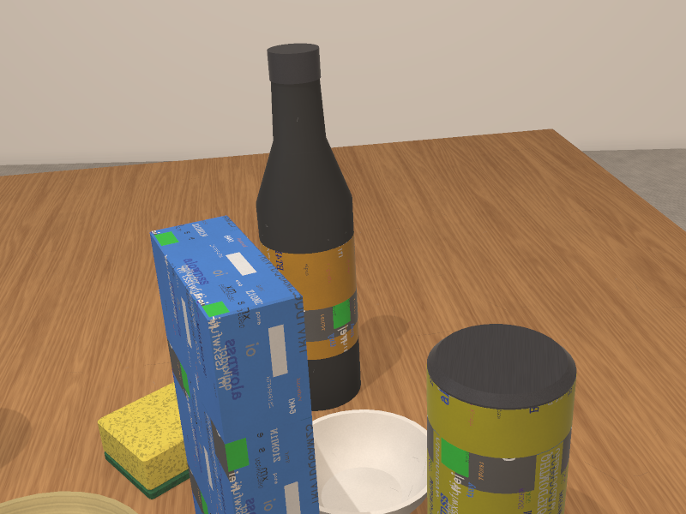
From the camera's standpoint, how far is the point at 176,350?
37.2 cm

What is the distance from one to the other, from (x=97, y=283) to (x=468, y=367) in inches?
18.11

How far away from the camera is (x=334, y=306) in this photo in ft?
1.669

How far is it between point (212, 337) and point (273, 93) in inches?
8.48

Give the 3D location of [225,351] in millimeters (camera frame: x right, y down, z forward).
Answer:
(-43, 35, 298)

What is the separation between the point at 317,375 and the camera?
20.69 inches

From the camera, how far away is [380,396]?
54.9 centimetres

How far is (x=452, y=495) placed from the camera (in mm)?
369

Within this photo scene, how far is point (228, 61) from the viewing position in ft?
9.305

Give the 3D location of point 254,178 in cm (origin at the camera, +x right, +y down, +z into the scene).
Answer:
(-10.4, -9.2, 95.5)

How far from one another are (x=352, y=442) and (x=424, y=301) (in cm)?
20.4

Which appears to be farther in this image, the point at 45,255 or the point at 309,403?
the point at 45,255

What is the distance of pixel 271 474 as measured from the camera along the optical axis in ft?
1.081

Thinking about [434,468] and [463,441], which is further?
[434,468]

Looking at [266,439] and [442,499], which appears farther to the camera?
[442,499]

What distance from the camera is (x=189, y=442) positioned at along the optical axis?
0.397m

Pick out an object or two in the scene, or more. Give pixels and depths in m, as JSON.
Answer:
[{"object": "bottle", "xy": [311, 224], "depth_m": 0.481}]

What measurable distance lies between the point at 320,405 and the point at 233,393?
235mm
